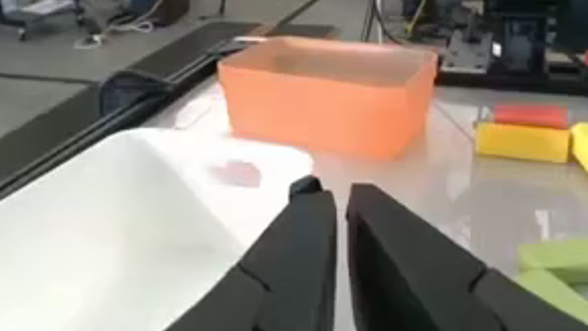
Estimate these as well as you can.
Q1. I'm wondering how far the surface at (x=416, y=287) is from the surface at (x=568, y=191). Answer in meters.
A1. About 0.428 m.

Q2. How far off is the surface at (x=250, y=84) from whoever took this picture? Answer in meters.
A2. About 0.583 m.

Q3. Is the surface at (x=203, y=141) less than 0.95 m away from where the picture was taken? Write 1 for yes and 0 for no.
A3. 1

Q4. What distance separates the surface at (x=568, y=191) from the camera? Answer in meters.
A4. About 0.462 m.

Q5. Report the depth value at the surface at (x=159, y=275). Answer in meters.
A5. About 0.403 m.

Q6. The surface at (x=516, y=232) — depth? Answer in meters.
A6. About 0.422 m.

